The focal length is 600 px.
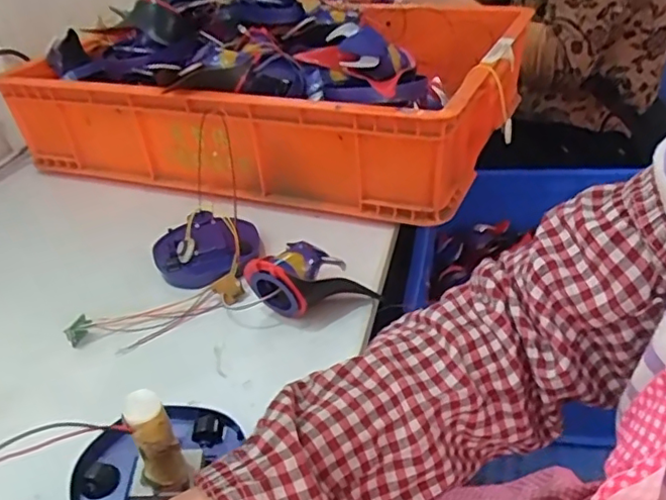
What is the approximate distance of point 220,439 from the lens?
0.39 m

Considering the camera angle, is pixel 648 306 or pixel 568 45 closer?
pixel 648 306

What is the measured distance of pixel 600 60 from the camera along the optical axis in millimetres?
1008

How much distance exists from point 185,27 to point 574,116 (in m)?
0.66

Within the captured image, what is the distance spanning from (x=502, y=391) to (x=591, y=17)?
2.598 ft

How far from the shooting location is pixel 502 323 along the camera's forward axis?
33.6 centimetres

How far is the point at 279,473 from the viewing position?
0.28 metres

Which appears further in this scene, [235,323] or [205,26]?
[205,26]

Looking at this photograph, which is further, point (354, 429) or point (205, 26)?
point (205, 26)

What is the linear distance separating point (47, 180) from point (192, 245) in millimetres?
357

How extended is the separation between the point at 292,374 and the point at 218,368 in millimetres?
62

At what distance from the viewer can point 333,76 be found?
708mm

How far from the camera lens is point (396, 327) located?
365 millimetres

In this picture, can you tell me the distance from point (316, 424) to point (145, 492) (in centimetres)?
13.2

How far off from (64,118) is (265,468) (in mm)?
626

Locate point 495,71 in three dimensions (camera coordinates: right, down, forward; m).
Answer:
(0.178, -0.190, 0.686)

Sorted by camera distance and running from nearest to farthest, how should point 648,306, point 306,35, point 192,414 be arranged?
point 648,306, point 192,414, point 306,35

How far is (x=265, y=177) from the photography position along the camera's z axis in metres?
0.69

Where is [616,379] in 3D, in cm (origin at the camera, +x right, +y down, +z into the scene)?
(16.3, 7.5, 33.6)

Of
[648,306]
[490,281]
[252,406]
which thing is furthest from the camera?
[252,406]

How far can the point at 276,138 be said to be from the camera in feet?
2.15

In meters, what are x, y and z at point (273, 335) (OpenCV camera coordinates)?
(-0.051, 0.076, 0.517)

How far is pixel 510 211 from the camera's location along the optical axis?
1.07 meters
